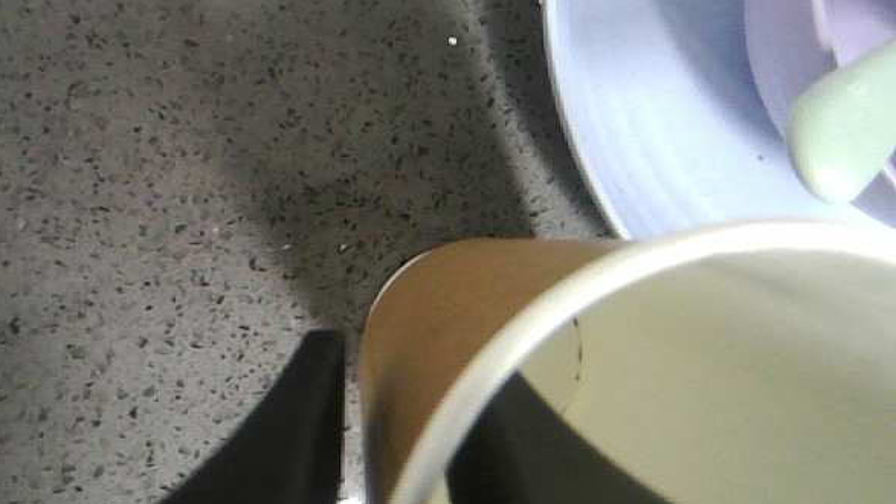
What move in the gripper's own frame would carry the fingertips to the plate, in millimetres? Reaching the plate means the fingers travel 78 mm right, 7 mm up and 91 mm forward.
Sideways distance, fingertips to the cup located at 721,359, in millimetres? The off-center distance of the cup located at 721,359 from the gripper centerline is 58 mm right.
Determine how far the end effector tips are from the spoon. Use millimetres. The distance separating the spoon from the fingertips is 99 mm.
What is the projected distance from the fingertips to the cup located at 721,359 along the approach direction, in millimetres? Depth-wise, along the approach, the cup located at 721,359 lies in front of the fingers by 12 mm.
